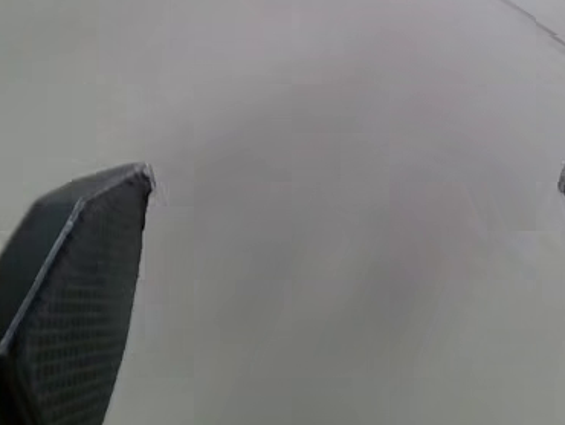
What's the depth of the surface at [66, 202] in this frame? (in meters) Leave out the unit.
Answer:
0.075
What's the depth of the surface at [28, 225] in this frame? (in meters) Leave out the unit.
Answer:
0.072
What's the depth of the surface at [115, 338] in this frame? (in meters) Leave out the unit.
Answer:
0.084
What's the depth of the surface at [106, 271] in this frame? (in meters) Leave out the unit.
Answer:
0.080
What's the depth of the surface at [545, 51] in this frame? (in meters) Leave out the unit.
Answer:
0.244
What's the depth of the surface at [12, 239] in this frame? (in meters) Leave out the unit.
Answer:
0.070
